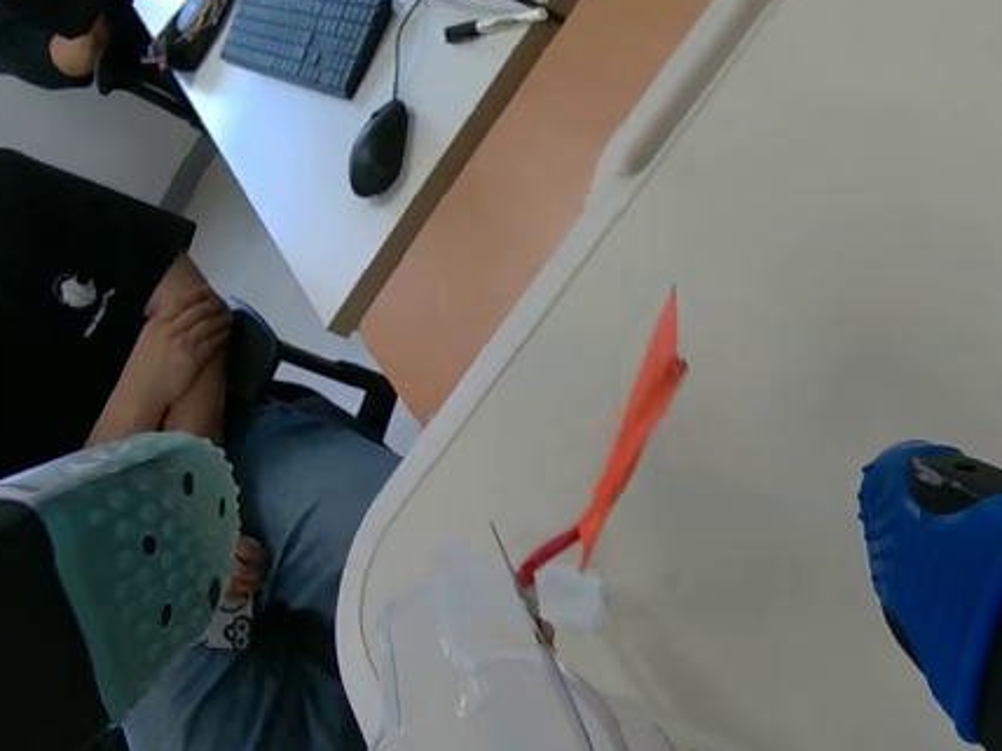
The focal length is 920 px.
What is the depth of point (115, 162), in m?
2.919
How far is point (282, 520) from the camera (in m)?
1.093
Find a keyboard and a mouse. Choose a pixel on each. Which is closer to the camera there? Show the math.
Keyboard: pixel (310, 36), depth ≈ 104.7 cm
Mouse: pixel (378, 153), depth ≈ 85.2 cm
Comparison: 85.2 < 104.7
Answer: mouse
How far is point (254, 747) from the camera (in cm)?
109.7
